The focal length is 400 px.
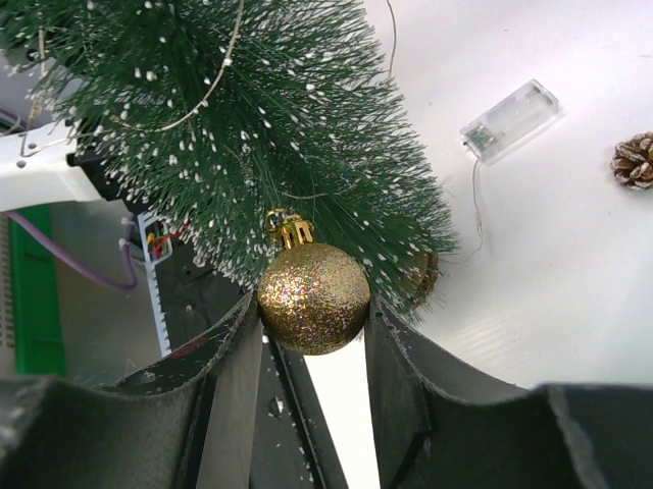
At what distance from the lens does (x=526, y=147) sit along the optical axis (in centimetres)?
35.0

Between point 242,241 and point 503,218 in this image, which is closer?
point 242,241

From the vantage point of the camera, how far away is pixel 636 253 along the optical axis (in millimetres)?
295

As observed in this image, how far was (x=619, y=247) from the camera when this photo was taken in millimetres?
300

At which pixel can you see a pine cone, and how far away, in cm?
(635, 161), 28.7 cm

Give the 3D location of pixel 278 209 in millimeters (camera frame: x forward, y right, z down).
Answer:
(149, -18, -14)

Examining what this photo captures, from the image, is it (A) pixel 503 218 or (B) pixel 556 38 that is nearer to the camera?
(A) pixel 503 218

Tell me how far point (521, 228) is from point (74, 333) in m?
0.52

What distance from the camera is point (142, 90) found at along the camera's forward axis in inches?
4.83

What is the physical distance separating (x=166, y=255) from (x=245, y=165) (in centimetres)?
37.0

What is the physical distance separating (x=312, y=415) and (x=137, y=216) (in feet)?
1.13

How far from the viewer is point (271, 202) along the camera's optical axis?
0.497 ft

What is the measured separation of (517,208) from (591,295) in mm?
89

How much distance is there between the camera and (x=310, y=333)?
0.12 meters

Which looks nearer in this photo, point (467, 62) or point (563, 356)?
point (563, 356)

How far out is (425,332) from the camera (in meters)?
0.34

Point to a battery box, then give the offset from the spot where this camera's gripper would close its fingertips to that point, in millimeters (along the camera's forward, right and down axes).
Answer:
(510, 120), offset (209, 170, -135)

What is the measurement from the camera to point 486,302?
0.33 meters

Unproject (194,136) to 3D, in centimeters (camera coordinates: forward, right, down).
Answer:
(13.2, -4.4, -3.7)
